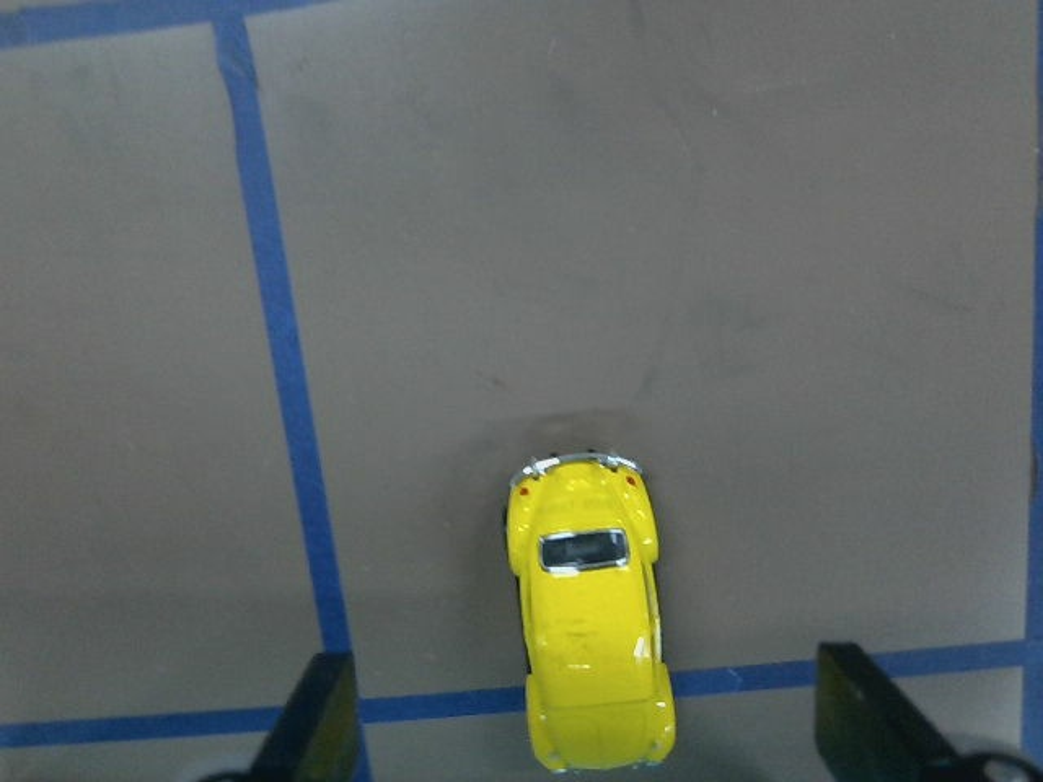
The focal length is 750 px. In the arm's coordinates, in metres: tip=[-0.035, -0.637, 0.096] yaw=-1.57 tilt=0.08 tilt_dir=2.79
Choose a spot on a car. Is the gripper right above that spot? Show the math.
Car: at (577, 520)
Where the gripper would land: (573, 560)
Gap right in the image ≈ 0.002 m
Gap up in the image ≈ 0.009 m
Image right, in the arm's axes = (cos(yaw), sin(yaw)) = (cos(-1.57), sin(-1.57)) = (0.001, -1.000)
Image up, in the arm's axes = (-sin(yaw), cos(yaw)) = (1.000, 0.001)
Move = gap right · image right + gap up · image up = 0.002 · (0.001, -1.000) + 0.009 · (1.000, 0.001) = (0.009, -0.002) m
Goal = tip + move = (-0.035, -0.637) + (0.009, -0.002) = (-0.026, -0.639) m
Distance to move = √(0.009² + (-0.002)²) = 0.009 m
Lined up (within 0.02 m)? 0.009 < 0.02, so yes
